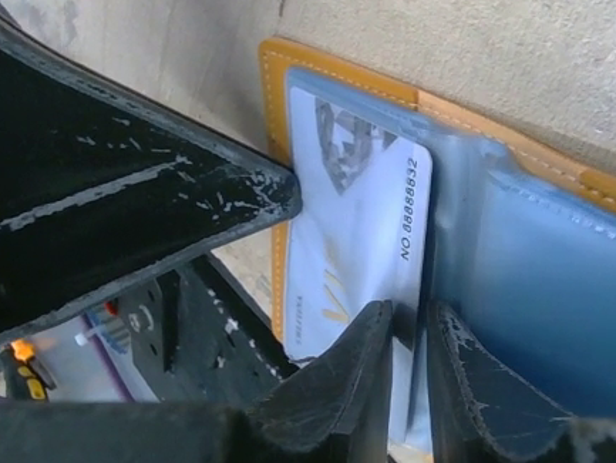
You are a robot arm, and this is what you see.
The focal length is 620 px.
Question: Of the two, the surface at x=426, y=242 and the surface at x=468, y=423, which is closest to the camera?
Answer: The surface at x=468, y=423

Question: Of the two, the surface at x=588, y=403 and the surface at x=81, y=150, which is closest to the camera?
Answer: The surface at x=588, y=403

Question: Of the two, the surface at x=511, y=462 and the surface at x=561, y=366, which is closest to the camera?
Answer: The surface at x=511, y=462

